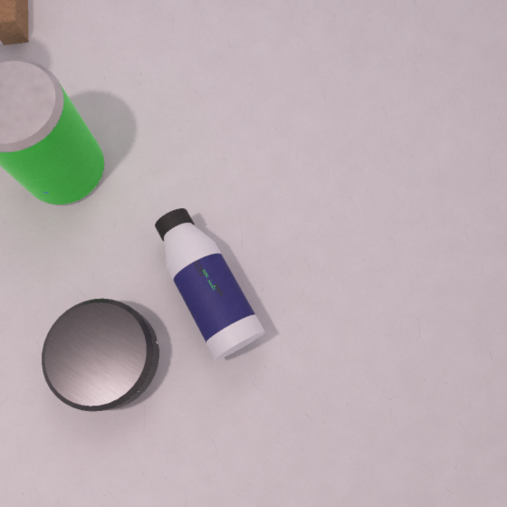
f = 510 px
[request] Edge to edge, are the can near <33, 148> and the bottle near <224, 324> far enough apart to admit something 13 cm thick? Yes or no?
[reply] No.
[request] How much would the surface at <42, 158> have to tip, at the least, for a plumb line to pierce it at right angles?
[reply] Approximately 90 degrees.
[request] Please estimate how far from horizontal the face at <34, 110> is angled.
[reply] Approximately 0 degrees.
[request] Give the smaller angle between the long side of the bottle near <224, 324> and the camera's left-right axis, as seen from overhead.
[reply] Approximately 61 degrees.
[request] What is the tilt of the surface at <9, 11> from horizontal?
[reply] Approximately 1 degree.
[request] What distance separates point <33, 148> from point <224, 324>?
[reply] Approximately 19 cm.
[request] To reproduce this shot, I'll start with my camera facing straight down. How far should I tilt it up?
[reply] Approximately 16 degrees.
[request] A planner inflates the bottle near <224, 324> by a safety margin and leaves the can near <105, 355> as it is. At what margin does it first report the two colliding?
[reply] Approximately 3 cm.
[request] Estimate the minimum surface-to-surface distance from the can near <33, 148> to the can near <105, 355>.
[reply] Approximately 10 cm.
